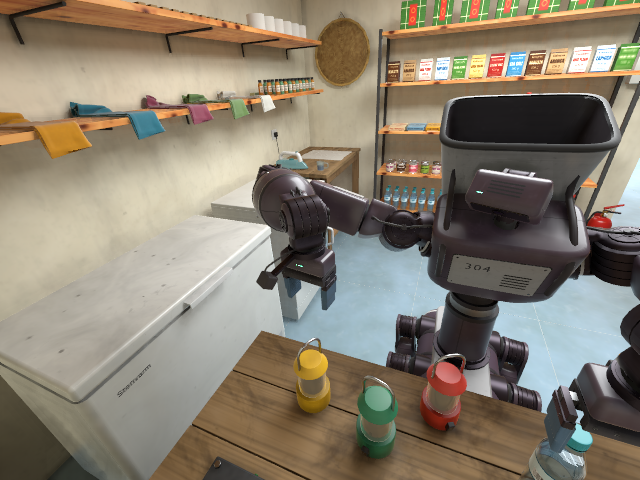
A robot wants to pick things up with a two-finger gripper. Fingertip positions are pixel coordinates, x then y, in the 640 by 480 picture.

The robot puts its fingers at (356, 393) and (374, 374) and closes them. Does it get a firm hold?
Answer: Yes

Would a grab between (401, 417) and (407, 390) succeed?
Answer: No

